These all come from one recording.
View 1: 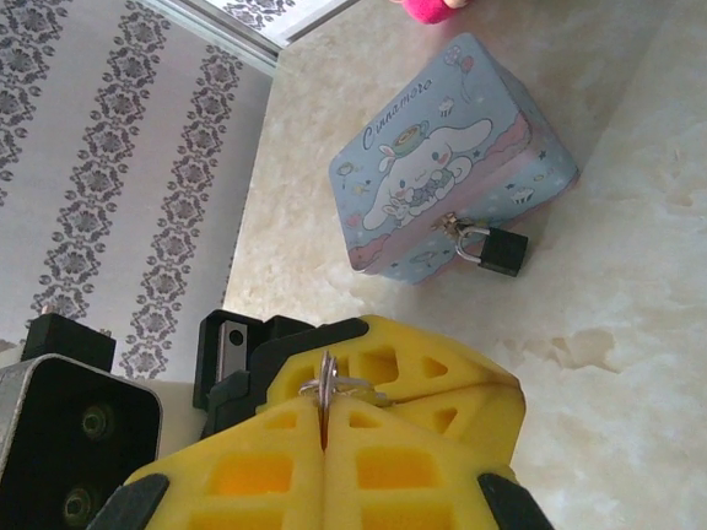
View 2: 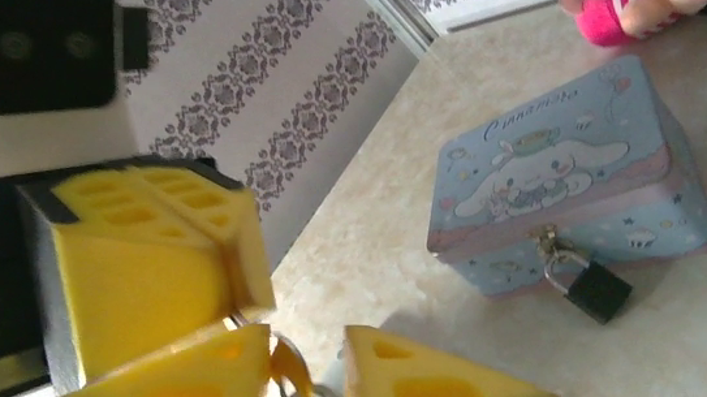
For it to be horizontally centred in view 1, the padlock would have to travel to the left.
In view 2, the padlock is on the right.
